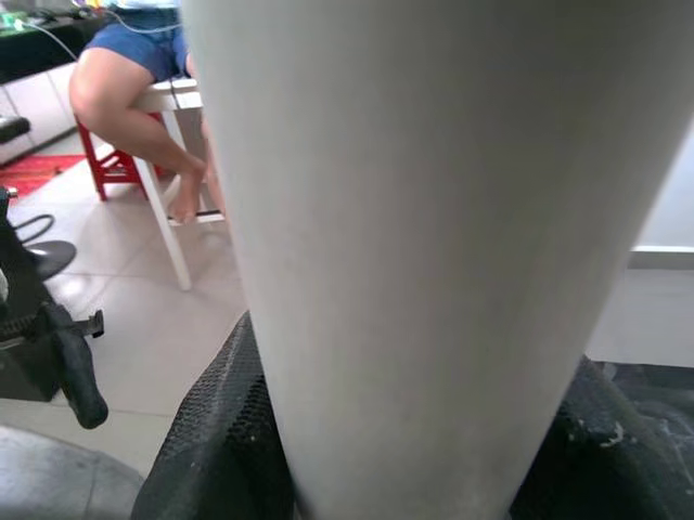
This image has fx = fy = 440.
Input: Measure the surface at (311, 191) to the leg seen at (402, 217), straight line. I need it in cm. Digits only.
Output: 1.1
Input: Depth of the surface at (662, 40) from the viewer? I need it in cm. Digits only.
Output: 4.1
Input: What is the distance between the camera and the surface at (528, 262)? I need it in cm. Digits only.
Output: 5.0
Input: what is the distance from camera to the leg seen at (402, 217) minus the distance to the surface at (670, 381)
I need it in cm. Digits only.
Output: -19.6
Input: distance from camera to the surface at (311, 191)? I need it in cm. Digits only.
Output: 4.9
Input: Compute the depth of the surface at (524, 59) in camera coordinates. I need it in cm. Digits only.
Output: 4.1
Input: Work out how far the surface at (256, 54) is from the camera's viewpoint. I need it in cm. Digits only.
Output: 4.5
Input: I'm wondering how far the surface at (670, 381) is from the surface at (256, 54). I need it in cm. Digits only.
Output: 29.1
